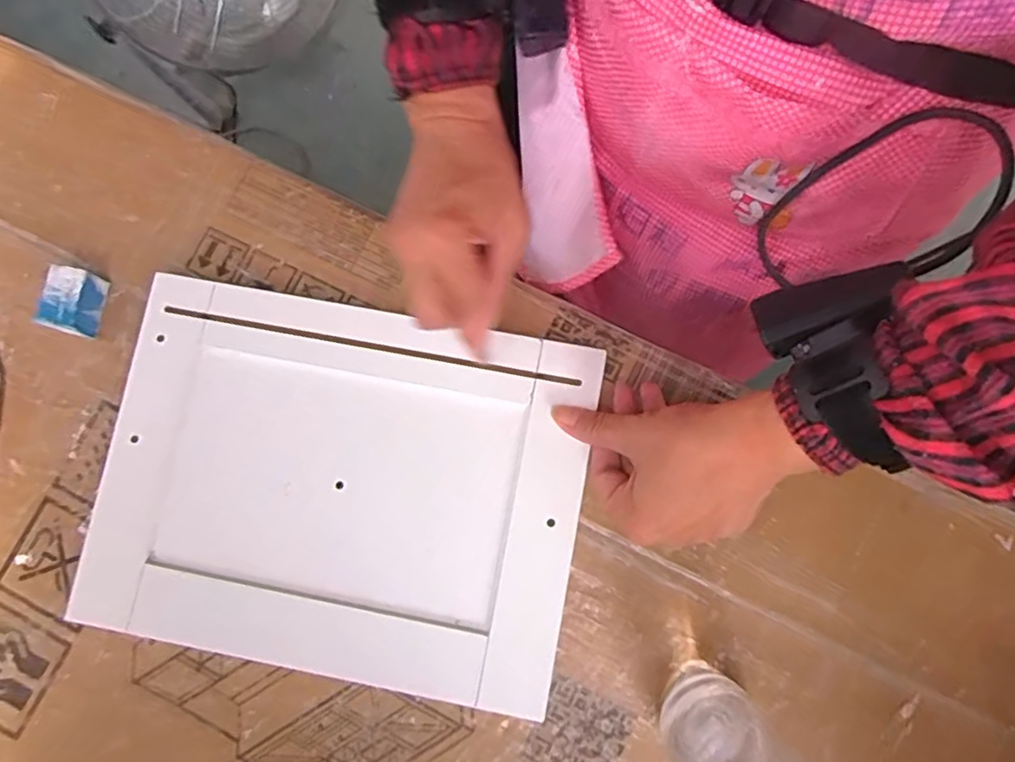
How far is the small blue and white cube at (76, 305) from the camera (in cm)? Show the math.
Edge pixels: (41, 291), (104, 309)
Actual size ≈ 4.1 cm
Apparent size = √((104 − 41)² + (309 − 291)²) = 66 px
Focal length ≈ 650 px
Depth = focal length × actual size ÷ apparent size = 650 × 4.1 ÷ 66 = 40.4 cm
